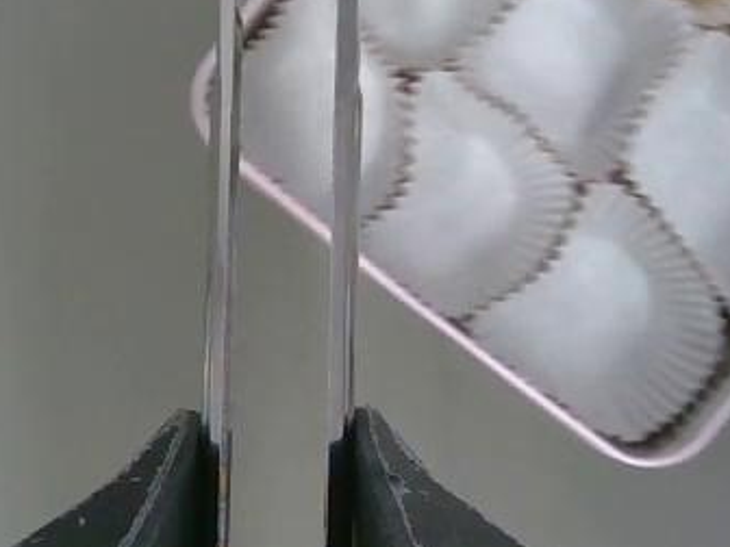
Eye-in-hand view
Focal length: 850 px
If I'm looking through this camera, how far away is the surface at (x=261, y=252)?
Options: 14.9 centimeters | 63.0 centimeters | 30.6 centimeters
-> 30.6 centimeters
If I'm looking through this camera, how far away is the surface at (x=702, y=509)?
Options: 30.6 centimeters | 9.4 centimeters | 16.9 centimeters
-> 30.6 centimeters
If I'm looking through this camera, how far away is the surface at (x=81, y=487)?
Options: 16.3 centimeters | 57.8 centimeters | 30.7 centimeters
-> 30.7 centimeters
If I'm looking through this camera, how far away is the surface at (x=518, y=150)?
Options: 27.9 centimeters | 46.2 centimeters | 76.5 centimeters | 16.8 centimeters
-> 27.9 centimeters
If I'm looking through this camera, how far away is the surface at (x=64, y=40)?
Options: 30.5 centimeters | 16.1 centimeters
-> 30.5 centimeters
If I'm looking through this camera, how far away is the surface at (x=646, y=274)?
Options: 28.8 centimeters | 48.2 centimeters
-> 28.8 centimeters
